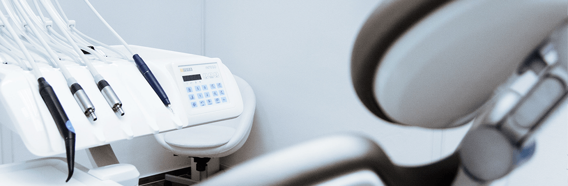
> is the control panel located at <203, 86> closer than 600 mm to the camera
no
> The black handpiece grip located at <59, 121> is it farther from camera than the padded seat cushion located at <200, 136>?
no
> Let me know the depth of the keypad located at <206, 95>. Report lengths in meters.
about 1.479 m
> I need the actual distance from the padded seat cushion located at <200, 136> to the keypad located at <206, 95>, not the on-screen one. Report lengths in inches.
about 58.4 in
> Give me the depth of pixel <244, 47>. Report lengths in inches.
about 127.2 in
